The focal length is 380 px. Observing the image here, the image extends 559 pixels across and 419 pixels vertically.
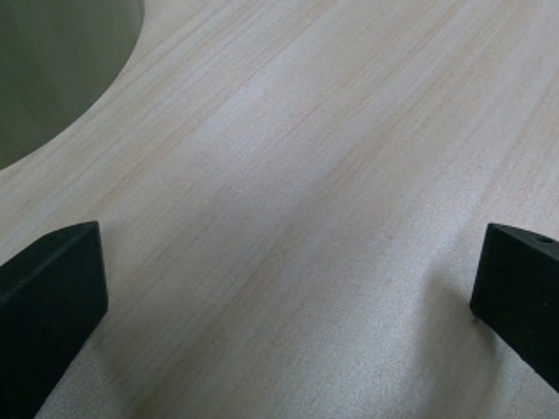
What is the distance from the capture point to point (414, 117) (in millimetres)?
129

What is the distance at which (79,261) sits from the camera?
0.07m

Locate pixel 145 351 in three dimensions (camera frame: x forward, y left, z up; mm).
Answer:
(91, 33, -35)

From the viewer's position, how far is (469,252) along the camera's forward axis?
0.11 meters

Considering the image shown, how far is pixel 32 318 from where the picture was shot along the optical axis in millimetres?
59

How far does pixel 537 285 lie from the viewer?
74 millimetres

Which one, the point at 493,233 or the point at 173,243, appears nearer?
the point at 493,233

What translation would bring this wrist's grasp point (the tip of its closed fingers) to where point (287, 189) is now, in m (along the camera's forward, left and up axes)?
(0.000, 0.000, 0.014)

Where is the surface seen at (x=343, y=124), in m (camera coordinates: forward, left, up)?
(0.126, -0.021, 0.028)

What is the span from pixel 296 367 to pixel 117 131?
89mm

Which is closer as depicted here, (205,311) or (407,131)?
(205,311)

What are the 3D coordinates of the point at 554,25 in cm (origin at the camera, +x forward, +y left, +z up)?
(15.5, -10.7, 7.2)

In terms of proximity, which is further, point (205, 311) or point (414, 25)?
point (414, 25)

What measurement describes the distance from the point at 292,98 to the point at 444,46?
64mm

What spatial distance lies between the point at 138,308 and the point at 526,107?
140 millimetres

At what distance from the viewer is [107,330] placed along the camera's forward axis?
9.3 centimetres

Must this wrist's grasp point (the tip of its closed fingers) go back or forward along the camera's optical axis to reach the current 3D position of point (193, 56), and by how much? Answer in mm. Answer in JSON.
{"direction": "forward", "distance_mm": 22}

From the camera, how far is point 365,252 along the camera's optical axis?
10.7 cm

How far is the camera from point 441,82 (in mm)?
137

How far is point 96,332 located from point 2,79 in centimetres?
6.9

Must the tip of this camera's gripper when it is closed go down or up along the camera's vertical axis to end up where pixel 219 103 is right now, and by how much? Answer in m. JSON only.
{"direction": "up", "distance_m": 0.043}

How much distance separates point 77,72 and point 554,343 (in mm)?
135

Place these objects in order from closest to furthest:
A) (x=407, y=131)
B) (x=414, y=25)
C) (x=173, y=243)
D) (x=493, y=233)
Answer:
(x=493, y=233) < (x=173, y=243) < (x=407, y=131) < (x=414, y=25)

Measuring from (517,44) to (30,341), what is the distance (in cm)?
17.9

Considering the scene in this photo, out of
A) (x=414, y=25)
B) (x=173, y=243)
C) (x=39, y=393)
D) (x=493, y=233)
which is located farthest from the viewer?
(x=414, y=25)

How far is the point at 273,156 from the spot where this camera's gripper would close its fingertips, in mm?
25

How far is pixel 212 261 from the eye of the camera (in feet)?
0.34
